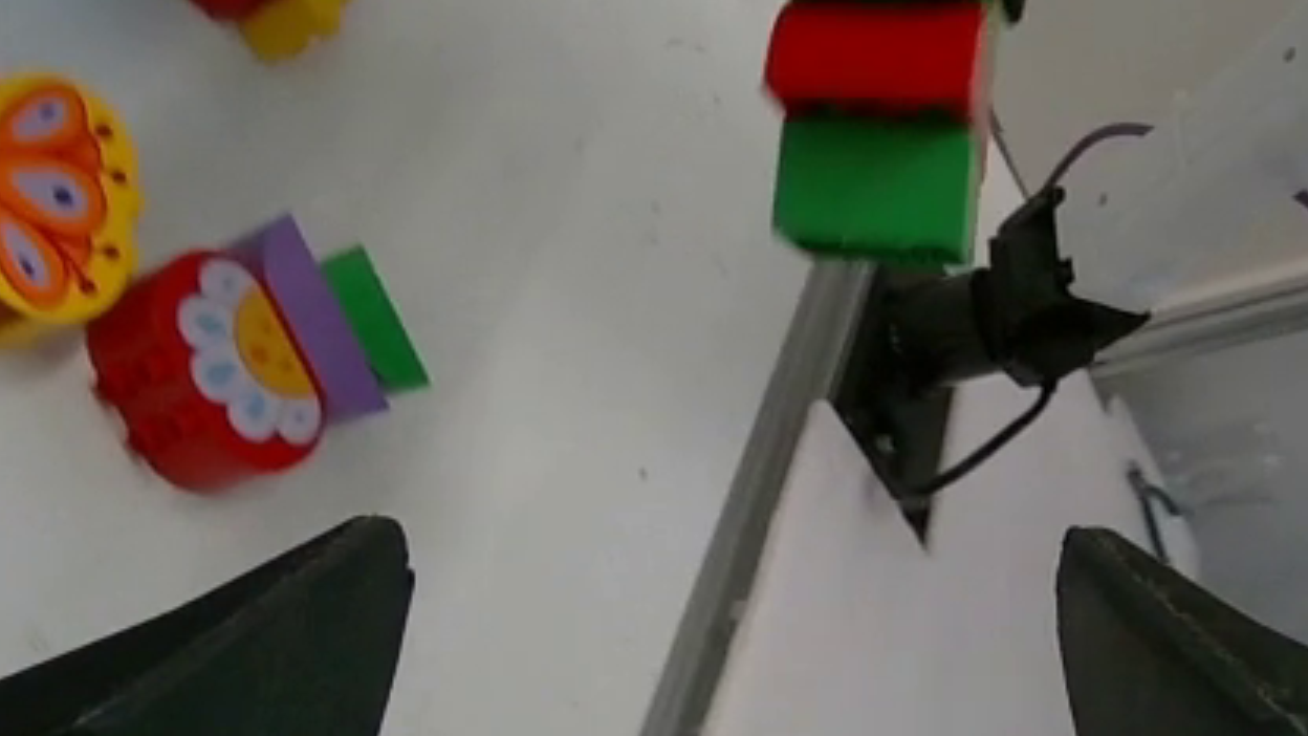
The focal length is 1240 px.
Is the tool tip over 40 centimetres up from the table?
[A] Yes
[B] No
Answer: B
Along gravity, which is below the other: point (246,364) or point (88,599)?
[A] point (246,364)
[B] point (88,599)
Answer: B
